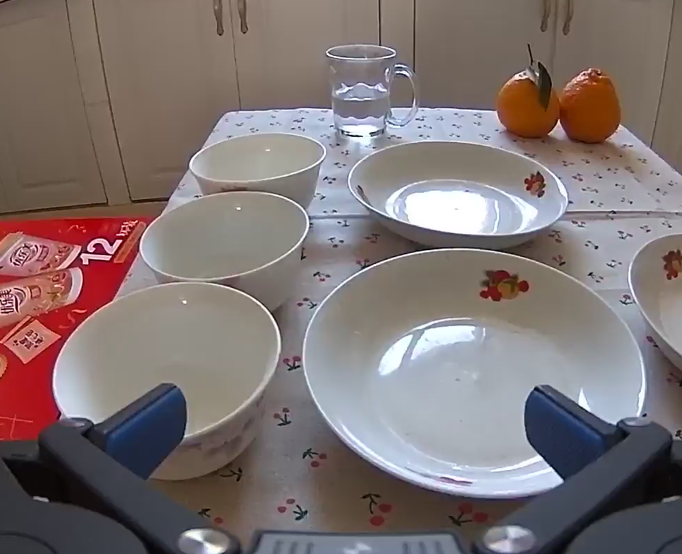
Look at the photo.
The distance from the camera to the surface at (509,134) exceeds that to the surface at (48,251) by 5.6 inches.
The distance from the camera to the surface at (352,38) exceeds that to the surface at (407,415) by 38.1 inches.
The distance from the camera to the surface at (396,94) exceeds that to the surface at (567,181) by 32.4 inches.
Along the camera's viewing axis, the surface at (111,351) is 10.2 inches out.
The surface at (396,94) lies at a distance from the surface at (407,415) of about 47.2 inches.
